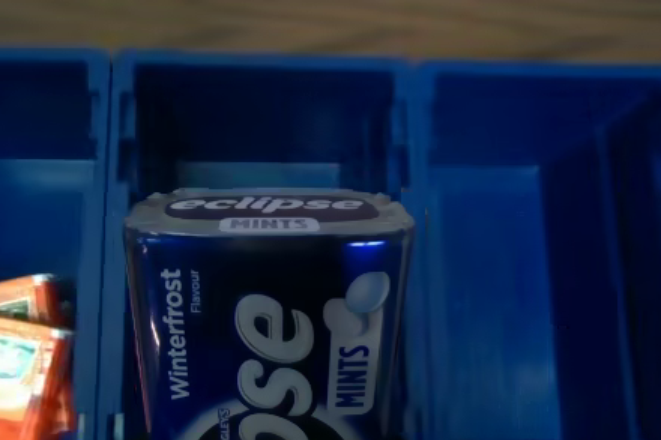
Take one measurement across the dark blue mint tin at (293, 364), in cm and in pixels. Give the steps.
Physical size ≈ 3.6 cm
Endpoints: (140, 364), (394, 364)
Apparent size = 394 - 140 = 254 px
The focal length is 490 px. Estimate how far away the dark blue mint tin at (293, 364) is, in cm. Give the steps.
Distance = focal length * physical size / apparent size = 490 * 3.6 / 254 = 6.9 cm
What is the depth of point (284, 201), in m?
0.077
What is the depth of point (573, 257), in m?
0.219
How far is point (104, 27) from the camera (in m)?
0.249
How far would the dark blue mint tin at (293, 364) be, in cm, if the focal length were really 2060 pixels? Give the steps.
Distance = focal length * physical size / apparent size = 2060 * 3.6 / 254 = 29.2 cm
